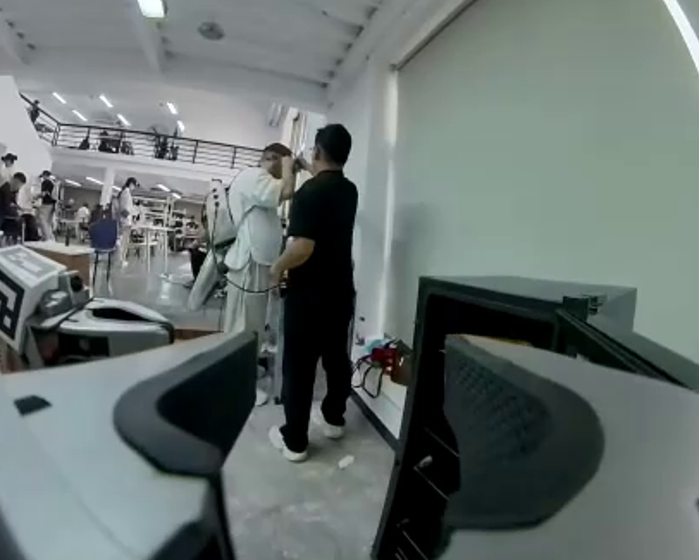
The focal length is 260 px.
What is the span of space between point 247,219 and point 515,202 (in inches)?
56.73

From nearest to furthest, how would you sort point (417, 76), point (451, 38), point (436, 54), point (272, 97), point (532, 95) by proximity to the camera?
1. point (532, 95)
2. point (451, 38)
3. point (436, 54)
4. point (417, 76)
5. point (272, 97)

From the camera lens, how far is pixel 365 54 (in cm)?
166.9

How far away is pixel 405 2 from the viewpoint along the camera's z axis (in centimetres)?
107.7

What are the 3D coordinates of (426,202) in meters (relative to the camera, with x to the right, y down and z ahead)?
(0.466, -0.453, 1.476)

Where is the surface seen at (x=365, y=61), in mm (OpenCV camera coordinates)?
(151, -1861, 1725)

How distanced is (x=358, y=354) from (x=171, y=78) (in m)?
3.112

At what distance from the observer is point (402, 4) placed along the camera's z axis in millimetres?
1100

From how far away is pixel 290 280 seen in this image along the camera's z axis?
118.9cm

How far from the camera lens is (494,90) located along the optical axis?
0.924 metres

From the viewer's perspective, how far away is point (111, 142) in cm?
454.6

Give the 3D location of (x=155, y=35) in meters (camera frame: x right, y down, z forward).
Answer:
(-1.790, -2.060, 1.315)

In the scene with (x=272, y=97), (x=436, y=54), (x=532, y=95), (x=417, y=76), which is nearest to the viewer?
(x=532, y=95)

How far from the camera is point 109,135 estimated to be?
446.9 cm

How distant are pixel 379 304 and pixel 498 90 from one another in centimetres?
150.2

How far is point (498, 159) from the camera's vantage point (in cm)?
98.8

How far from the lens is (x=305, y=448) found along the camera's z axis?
49.74 inches

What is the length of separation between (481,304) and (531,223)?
70.2 centimetres

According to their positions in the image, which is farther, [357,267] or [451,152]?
[357,267]

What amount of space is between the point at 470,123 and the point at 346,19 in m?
1.481

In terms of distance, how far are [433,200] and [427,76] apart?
0.872m

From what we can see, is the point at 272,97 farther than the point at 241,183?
Yes

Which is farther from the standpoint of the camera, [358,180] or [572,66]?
[358,180]
